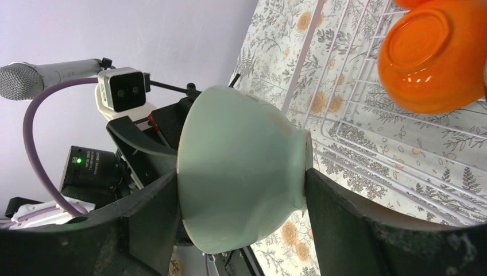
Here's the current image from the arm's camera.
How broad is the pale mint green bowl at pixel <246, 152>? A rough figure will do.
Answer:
70 millimeters
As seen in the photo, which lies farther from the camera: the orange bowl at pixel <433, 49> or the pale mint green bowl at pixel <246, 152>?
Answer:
the orange bowl
